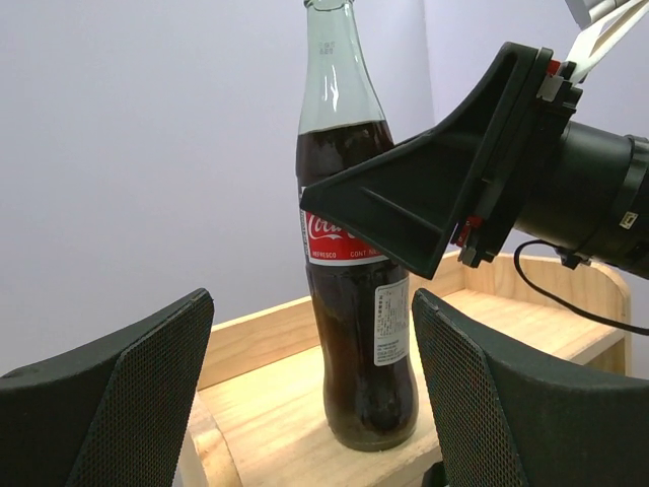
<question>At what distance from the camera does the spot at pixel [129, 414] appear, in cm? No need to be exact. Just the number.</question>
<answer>9</answer>
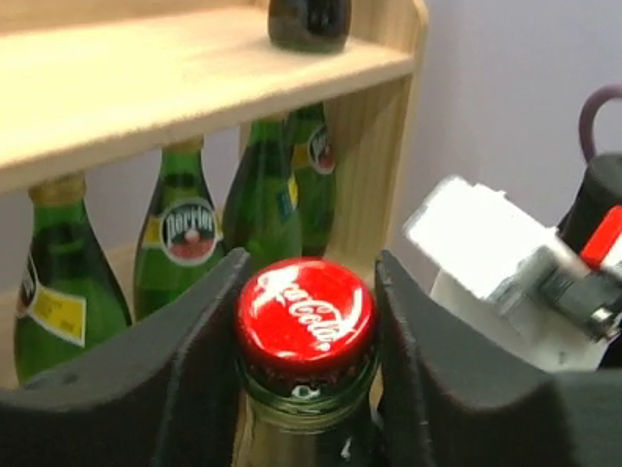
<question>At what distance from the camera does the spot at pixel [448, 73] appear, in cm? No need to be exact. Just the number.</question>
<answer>68</answer>
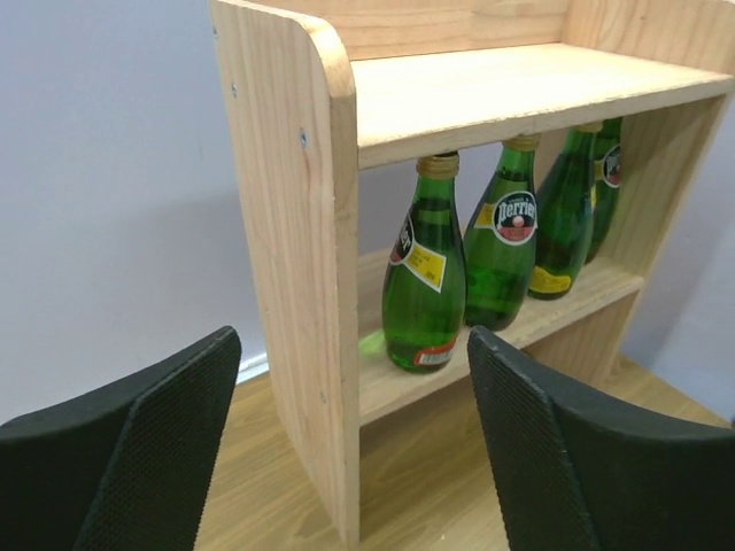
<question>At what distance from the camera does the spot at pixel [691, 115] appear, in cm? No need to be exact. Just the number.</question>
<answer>42</answer>
